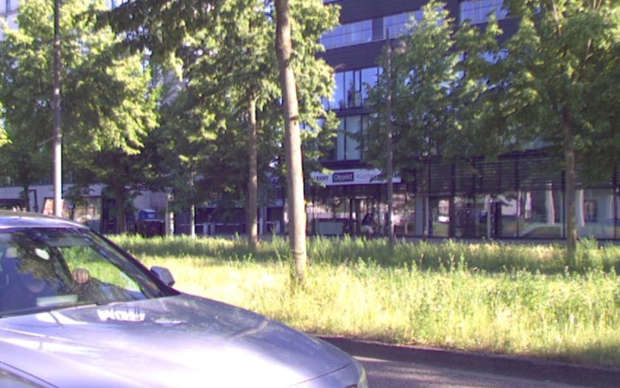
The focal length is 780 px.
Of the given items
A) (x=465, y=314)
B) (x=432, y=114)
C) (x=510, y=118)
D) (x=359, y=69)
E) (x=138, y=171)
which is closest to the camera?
(x=465, y=314)

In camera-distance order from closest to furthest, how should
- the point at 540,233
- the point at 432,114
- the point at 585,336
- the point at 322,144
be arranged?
the point at 585,336 → the point at 432,114 → the point at 322,144 → the point at 540,233

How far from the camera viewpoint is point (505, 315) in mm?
8418

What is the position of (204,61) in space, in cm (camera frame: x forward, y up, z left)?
(2474, 414, 342)

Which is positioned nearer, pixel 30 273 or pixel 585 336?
pixel 30 273

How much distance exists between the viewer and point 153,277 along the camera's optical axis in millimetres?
4663

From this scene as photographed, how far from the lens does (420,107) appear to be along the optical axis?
31.7m

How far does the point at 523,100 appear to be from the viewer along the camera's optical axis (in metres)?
18.8

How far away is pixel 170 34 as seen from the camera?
1149 centimetres

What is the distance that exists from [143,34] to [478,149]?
36.0 feet

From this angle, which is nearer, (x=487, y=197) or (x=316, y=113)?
(x=316, y=113)

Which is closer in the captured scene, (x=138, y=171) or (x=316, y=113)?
(x=316, y=113)

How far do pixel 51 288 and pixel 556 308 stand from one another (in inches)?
226

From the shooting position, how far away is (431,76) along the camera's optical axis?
110ft

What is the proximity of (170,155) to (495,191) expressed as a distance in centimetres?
1922

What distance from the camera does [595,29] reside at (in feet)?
58.8

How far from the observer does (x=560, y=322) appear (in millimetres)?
7811

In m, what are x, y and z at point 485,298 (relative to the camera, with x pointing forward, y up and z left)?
(9.27, -1.19, -2.01)

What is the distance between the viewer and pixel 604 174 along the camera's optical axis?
1168 inches

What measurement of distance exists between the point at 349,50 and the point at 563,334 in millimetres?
45881

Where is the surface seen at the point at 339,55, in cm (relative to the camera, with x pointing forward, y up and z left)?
(5272, 903, -189)

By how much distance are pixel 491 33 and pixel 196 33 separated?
1017cm

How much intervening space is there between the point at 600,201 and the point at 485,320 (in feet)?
125
